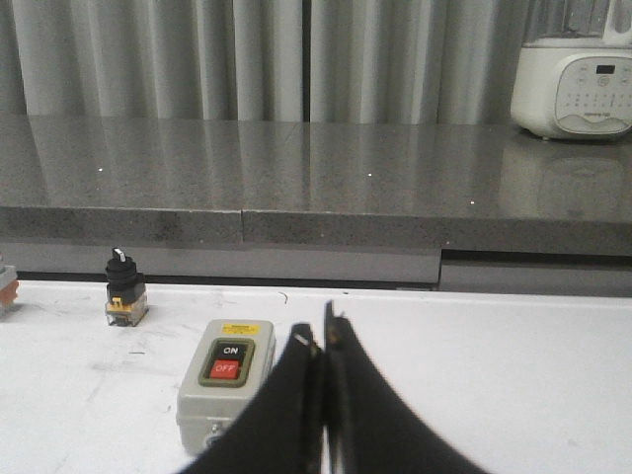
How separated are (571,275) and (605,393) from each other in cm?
17.4

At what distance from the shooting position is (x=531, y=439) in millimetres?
353

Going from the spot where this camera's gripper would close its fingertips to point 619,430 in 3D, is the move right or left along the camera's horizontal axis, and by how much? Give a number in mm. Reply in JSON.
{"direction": "right", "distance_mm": 224}

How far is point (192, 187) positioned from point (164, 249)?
0.298 feet

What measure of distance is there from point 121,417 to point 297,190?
0.326m

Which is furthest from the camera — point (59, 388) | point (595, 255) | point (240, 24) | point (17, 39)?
point (17, 39)

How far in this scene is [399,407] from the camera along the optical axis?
0.077 m

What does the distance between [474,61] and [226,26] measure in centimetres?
55.0

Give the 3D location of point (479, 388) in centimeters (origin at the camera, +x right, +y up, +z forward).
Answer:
(13.8, -13.5, 40.5)

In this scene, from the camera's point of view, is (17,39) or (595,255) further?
(17,39)

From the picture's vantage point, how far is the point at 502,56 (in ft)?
3.520

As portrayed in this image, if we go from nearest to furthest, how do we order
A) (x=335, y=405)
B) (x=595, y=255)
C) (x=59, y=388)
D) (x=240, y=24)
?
1. (x=335, y=405)
2. (x=59, y=388)
3. (x=595, y=255)
4. (x=240, y=24)

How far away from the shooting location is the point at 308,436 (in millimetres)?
72

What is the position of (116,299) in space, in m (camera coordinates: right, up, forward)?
(-0.192, -0.072, 0.476)

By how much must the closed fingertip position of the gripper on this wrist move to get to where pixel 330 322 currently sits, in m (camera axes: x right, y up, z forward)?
(0.001, 0.010, -0.008)

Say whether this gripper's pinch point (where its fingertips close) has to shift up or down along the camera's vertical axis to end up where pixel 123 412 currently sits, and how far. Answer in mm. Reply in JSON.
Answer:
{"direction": "down", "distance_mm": 111}

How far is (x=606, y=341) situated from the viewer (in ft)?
1.539

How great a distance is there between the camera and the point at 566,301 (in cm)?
53.7

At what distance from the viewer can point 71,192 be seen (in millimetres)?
588

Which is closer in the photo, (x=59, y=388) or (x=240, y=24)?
(x=59, y=388)

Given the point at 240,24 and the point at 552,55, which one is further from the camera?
the point at 240,24

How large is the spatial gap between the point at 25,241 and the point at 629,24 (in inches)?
38.77

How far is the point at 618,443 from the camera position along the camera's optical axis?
0.350 metres

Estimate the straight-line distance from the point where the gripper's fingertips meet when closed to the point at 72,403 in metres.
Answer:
0.347

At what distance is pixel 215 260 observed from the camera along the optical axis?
56.8 centimetres

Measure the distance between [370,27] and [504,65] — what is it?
31.1 centimetres

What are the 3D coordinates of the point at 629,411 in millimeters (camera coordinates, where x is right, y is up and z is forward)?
(246, -144, 380)
